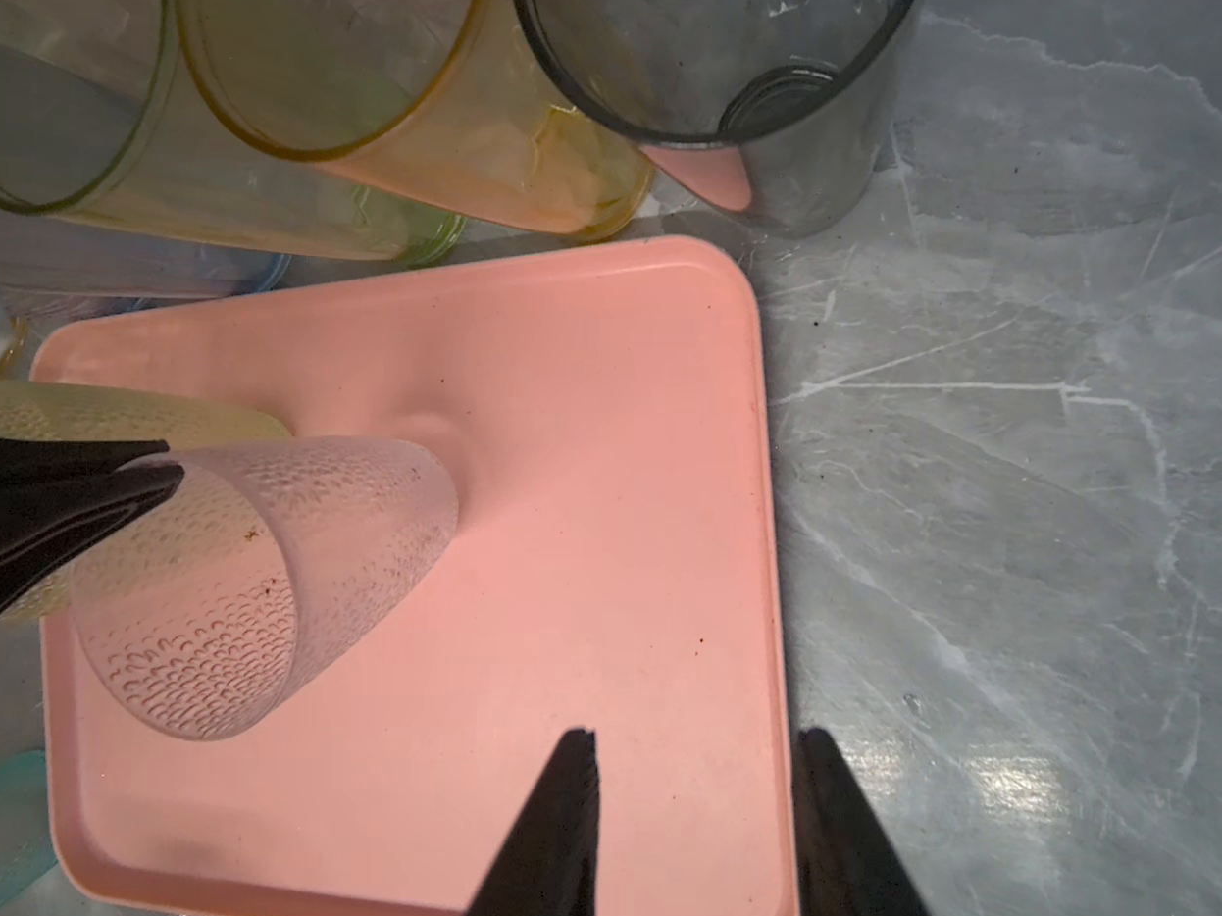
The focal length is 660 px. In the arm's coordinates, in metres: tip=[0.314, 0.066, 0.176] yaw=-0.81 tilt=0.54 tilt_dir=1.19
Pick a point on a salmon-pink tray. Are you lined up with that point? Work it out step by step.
Salmon-pink tray: pixel (552, 428)
Spot straight below the gripper: (816, 544)
Gap right in the picture ≈ -0.110 m
Gap up in the picture ≈ 0.041 m
Picture right, in the arm's axes = (cos(yaw), sin(yaw)) = (cos(-0.81), sin(-0.81)) = (0.689, -0.724)
Picture up, in the arm's axes = (-sin(yaw), cos(yaw)) = (0.724, 0.689)
Move = gap right * picture right + gap up * picture up = -0.110 * (0.689, -0.724) + 0.041 * (0.724, 0.689) = (-0.046, 0.108) m
New position = tip + move = (0.314, 0.066) + (-0.046, 0.108) = (0.268, 0.174) m
Distance to move = sqrt((-0.046)^2 + 0.108^2) = 0.117 m
Lined up (within 0.02 m)? 0.117 >= 0.02, so no
